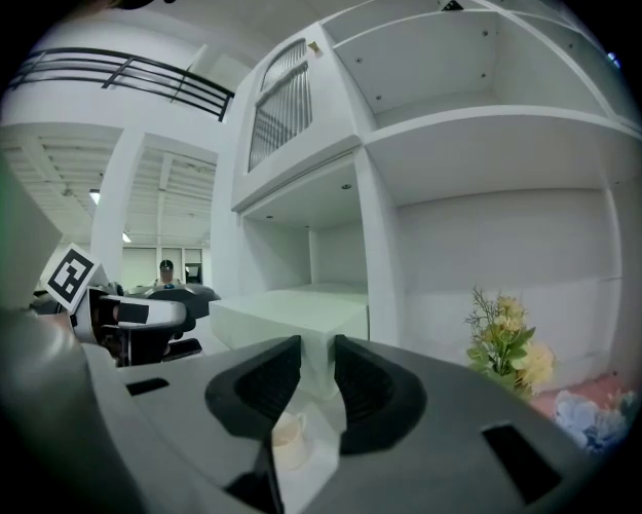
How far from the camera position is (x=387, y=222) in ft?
0.640

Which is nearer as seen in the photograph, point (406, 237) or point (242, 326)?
point (242, 326)

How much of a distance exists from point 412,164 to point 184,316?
1.108ft

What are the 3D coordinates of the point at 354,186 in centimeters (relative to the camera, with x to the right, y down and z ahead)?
(5.0, -10.4, 21.6)

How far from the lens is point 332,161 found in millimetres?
176

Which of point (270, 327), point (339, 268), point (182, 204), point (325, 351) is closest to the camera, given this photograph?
point (325, 351)

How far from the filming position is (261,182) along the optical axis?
9.35 inches

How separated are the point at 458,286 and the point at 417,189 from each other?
22.3 cm

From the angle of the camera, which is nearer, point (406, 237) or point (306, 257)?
point (406, 237)

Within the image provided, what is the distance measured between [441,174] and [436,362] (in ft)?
0.885

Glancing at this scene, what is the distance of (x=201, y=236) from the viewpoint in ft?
12.648

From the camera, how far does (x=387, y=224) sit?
7.64 inches

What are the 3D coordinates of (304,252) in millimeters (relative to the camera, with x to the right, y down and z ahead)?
(-48, -13, 448)

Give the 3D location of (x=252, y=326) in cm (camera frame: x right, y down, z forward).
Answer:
(-6.6, 6.7, 13.4)

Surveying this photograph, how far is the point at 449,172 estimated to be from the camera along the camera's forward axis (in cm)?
18.7

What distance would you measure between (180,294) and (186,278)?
5.971 metres

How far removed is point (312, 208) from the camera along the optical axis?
0.297 m

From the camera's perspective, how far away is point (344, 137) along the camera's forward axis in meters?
0.148

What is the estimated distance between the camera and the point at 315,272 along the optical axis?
460mm

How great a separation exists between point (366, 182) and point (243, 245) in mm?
261

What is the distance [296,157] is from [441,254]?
0.340m

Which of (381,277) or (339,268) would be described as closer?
(381,277)

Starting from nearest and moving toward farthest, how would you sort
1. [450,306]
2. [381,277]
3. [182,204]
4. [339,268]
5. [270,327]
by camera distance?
[270,327]
[381,277]
[450,306]
[339,268]
[182,204]
